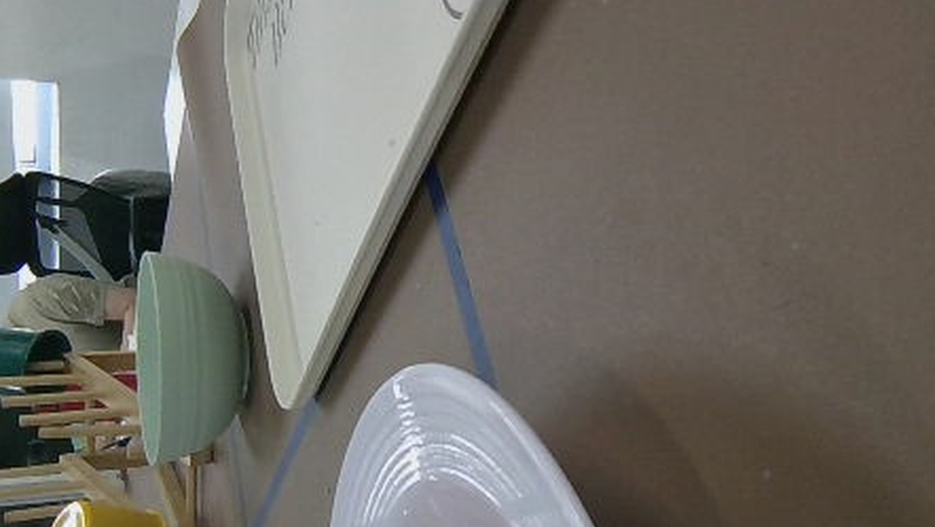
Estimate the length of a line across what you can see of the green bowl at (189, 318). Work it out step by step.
True size: about 11.4 cm
Edges: (192, 265), (192, 451)
Size in pixels = 451 - 265 = 186 px
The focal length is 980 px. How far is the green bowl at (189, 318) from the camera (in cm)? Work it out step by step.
Depth = focal length * true size / size in pixels = 980 * 11.4 / 186 = 60.1 cm
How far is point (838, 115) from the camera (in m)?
0.165
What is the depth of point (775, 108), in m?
0.180
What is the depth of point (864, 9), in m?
0.160
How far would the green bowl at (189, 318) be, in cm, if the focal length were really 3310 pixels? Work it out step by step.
Depth = focal length * true size / size in pixels = 3310 * 11.4 / 186 = 202.9 cm
